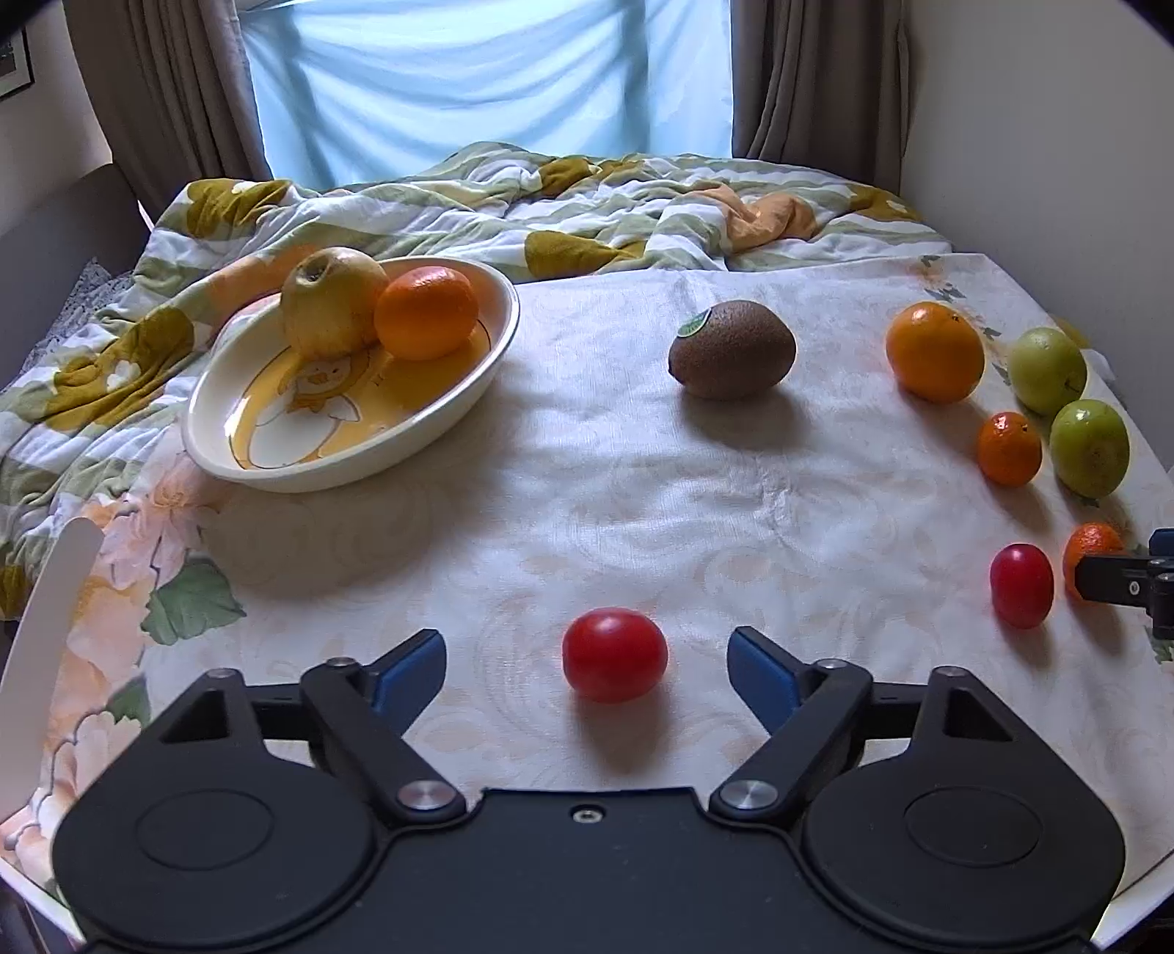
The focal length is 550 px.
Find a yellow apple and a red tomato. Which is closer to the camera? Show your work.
Yellow apple: at (334, 301), depth ≈ 25.9 cm
Red tomato: at (614, 654), depth ≈ 15.9 cm
Comparison: 15.9 < 25.9
Closer: red tomato
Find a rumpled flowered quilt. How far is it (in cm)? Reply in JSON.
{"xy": [513, 206], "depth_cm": 93.0}
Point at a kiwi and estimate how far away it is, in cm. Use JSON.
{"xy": [731, 351], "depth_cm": 23.3}
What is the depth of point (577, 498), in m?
0.223
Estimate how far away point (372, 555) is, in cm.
21.2
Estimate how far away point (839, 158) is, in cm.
109.8
